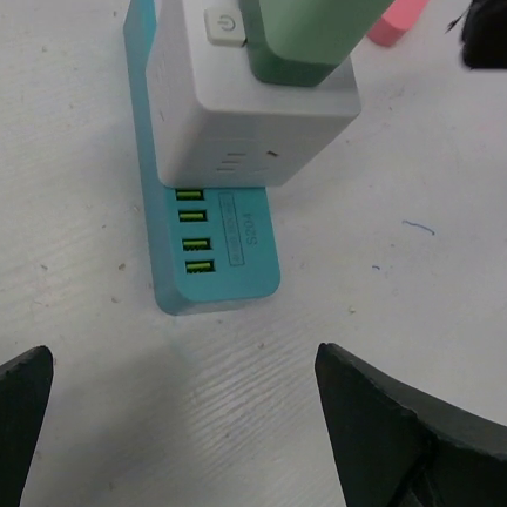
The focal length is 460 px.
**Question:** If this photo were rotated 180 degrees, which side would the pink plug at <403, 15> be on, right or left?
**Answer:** Left.

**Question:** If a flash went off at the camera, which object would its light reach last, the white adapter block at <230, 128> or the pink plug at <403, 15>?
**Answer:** The pink plug.

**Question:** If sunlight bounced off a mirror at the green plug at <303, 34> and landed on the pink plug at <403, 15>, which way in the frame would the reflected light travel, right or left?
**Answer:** Right.

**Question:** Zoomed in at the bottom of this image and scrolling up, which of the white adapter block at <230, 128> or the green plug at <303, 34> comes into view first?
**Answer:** The white adapter block.

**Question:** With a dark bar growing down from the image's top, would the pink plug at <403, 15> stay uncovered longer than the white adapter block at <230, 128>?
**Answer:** No.

